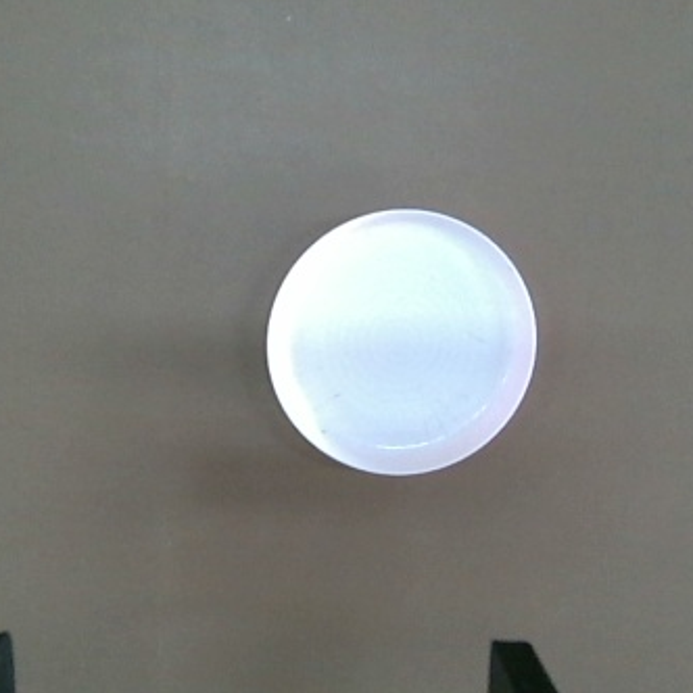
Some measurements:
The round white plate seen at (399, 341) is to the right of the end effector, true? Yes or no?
yes
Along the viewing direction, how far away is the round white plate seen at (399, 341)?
56.6 cm
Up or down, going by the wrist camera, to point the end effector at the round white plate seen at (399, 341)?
up
